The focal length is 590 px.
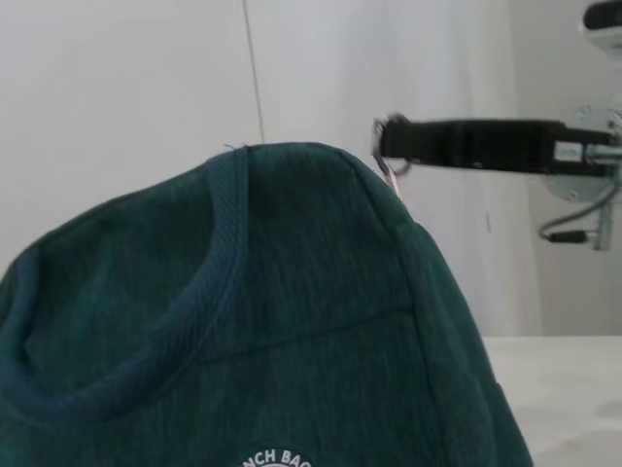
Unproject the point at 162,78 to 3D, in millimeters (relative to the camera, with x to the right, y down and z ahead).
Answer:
(-131, -146, 550)

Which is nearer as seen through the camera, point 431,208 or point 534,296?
point 431,208

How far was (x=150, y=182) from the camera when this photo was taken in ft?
1.737

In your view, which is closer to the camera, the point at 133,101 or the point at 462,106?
the point at 133,101

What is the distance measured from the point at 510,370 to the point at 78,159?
1.707 ft

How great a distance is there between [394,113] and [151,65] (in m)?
0.480

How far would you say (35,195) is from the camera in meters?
0.441

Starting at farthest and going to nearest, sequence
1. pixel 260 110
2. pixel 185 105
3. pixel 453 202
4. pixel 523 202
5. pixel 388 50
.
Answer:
pixel 523 202
pixel 453 202
pixel 388 50
pixel 260 110
pixel 185 105

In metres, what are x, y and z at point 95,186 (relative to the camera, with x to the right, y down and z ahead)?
(-0.170, -0.041, 0.483)

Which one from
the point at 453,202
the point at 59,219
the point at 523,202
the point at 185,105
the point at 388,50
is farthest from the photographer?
the point at 523,202

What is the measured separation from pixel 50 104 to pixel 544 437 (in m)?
0.476

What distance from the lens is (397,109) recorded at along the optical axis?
94.0 cm

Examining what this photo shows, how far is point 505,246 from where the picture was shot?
52.43 inches

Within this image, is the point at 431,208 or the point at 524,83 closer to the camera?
the point at 431,208

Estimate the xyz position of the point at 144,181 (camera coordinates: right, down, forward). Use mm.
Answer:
(-142, -48, 524)

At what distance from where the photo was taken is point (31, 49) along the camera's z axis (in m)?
0.448

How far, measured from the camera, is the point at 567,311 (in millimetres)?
1504

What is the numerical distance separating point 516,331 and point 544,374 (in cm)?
71.8

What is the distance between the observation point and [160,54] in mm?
551

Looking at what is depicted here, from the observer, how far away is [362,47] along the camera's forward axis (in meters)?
0.864

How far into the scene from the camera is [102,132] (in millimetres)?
493

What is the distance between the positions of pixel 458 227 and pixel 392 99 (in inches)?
12.07

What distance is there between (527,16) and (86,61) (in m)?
1.296
